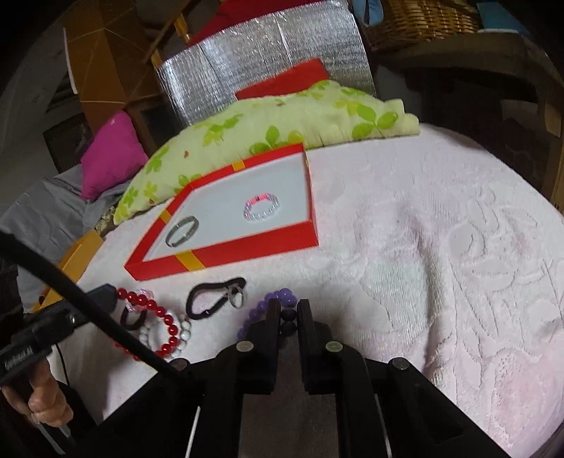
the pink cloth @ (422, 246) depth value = 16.1 cm
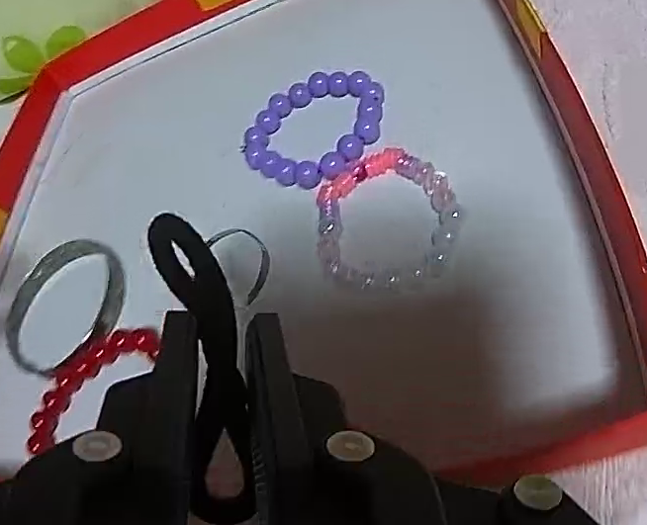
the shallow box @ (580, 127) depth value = 16.6 cm
